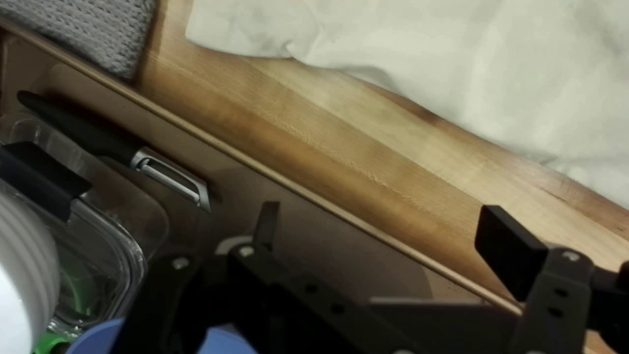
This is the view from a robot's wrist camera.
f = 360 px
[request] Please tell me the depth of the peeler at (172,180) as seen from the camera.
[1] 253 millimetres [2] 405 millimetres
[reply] [1] 253 millimetres
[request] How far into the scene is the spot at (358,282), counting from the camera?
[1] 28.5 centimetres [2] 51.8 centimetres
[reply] [1] 28.5 centimetres
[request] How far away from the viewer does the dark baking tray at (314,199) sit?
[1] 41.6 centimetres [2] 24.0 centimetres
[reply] [2] 24.0 centimetres
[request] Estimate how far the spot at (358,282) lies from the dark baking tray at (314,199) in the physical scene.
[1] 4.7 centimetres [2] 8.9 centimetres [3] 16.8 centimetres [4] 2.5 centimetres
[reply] [2] 8.9 centimetres
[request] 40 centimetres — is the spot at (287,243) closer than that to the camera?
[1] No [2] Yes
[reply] [2] Yes
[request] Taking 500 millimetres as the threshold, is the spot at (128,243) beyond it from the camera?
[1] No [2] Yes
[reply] [1] No
